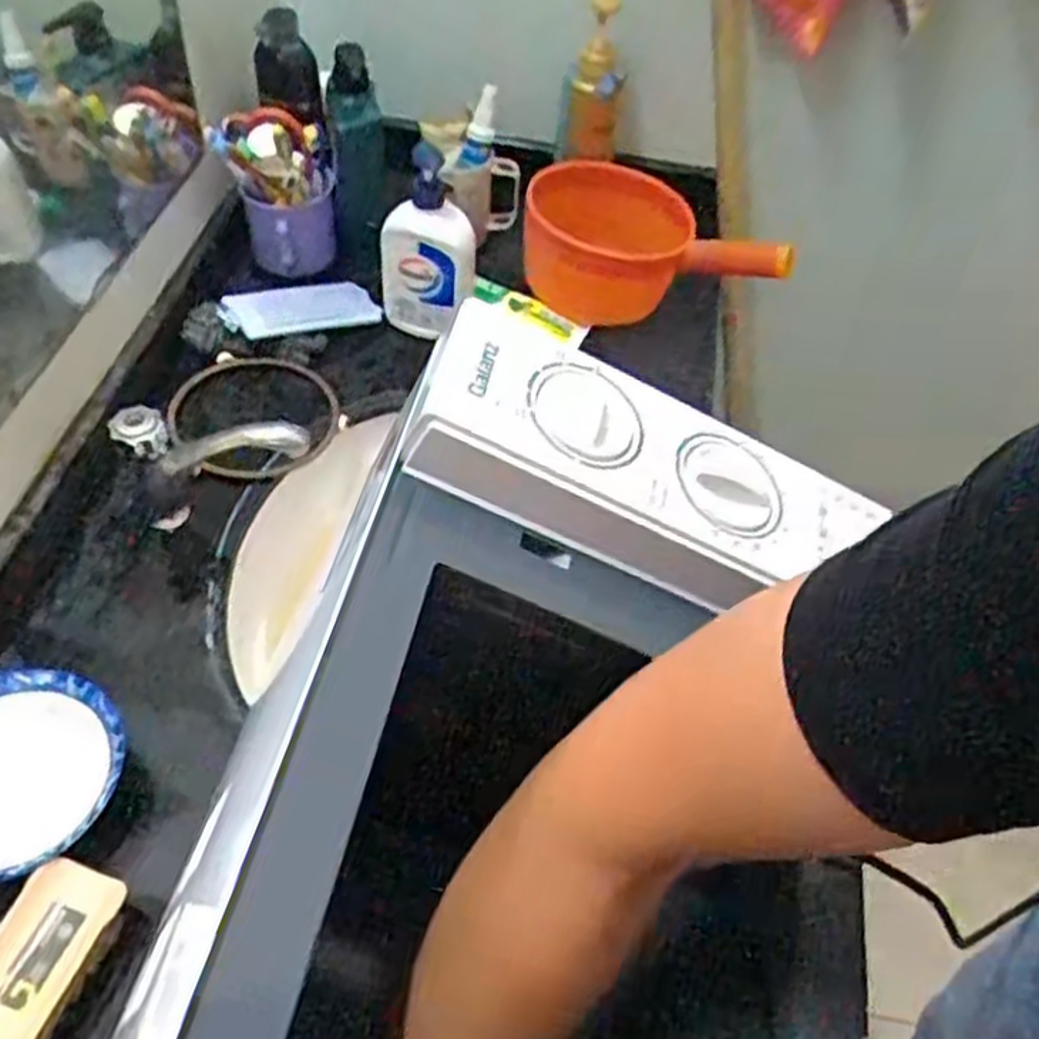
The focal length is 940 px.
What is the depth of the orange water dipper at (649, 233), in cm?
93.3
